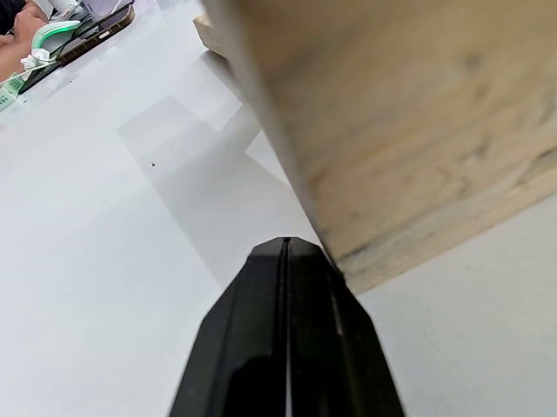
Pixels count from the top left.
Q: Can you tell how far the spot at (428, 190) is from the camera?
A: Roughly 0.072 meters from the viewpoint.
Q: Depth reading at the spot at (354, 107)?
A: Estimated at 0.053 meters.
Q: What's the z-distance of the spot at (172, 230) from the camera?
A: 0.131 meters, roughly.
